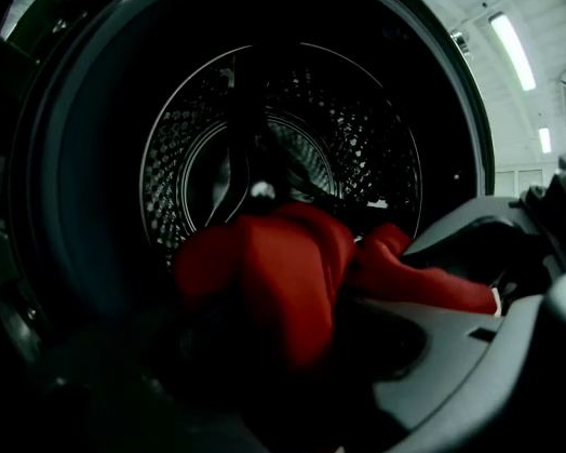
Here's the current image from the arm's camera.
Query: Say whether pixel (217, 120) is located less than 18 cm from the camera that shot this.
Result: nope
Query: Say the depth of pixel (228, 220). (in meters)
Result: approximately 0.465 m
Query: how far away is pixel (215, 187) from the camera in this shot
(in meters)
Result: approximately 0.441 m
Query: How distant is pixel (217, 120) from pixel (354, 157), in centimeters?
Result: approximately 40.3 cm
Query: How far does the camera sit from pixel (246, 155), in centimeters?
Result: approximately 43.4 cm
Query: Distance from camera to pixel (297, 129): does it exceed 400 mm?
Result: yep
